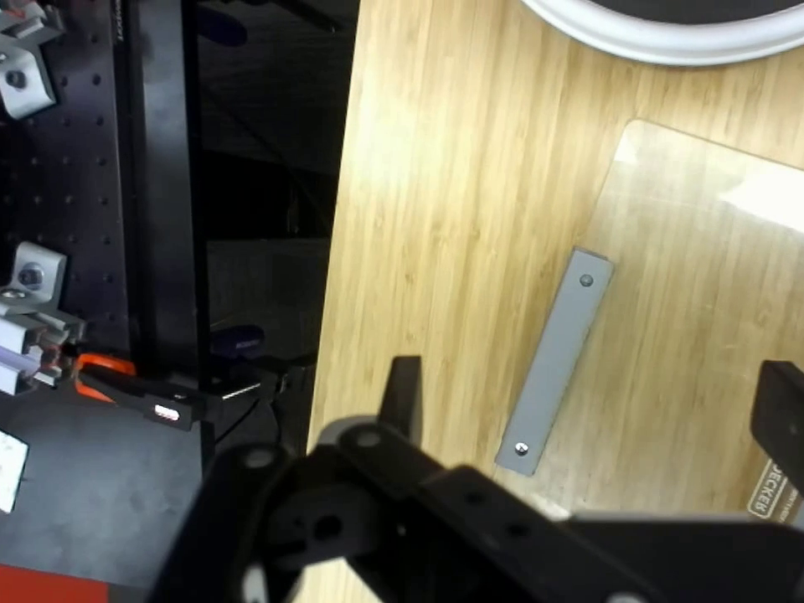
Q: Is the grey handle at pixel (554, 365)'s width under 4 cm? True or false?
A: true
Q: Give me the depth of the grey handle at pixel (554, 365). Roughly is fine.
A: approximately 13 in
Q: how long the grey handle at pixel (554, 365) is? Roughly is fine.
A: approximately 5 in
